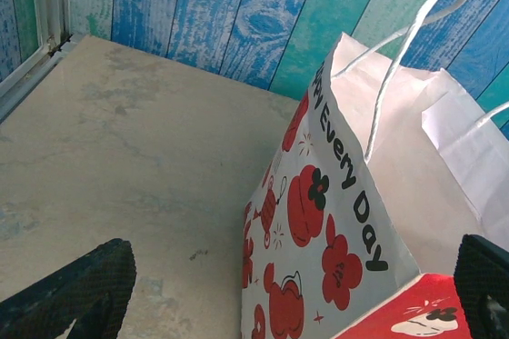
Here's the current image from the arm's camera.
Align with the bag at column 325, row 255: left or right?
right
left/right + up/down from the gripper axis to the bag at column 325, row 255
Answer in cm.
right by 1.9 centimetres; down by 9.3 centimetres
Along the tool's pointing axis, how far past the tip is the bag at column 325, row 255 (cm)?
9.0 centimetres
